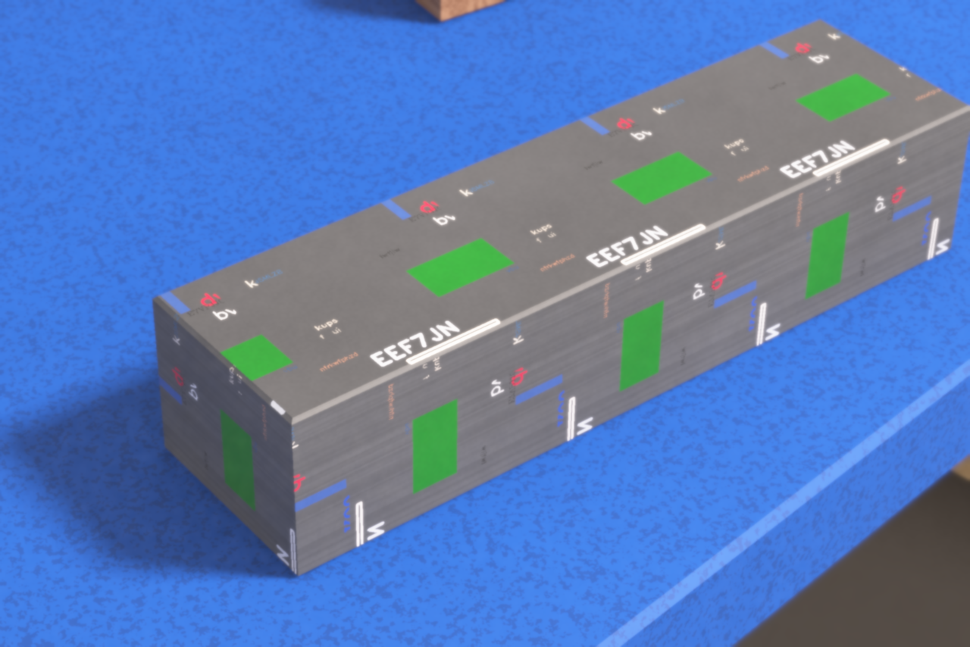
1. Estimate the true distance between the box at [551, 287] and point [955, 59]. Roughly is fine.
About 193 millimeters.
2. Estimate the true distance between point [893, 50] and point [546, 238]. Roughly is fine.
About 175 millimeters.
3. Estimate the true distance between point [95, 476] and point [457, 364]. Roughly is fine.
About 81 millimeters.
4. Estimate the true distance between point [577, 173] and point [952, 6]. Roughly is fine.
About 181 millimeters.
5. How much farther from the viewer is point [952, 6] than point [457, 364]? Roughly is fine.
About 181 millimeters.
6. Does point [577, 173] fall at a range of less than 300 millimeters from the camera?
No.
